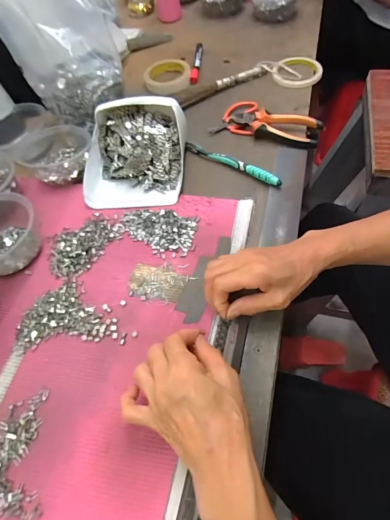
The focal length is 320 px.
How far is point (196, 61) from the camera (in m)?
0.70
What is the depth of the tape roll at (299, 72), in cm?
65.9
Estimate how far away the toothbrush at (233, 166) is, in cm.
52.1
